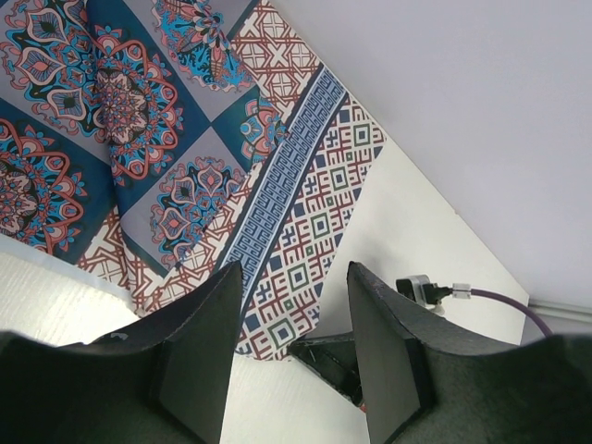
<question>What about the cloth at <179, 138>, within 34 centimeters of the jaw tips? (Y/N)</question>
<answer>Y</answer>
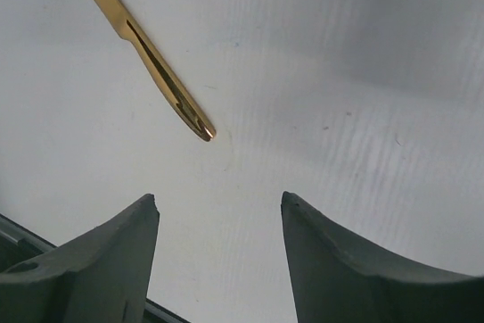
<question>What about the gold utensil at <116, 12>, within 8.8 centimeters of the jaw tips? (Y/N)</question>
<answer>N</answer>
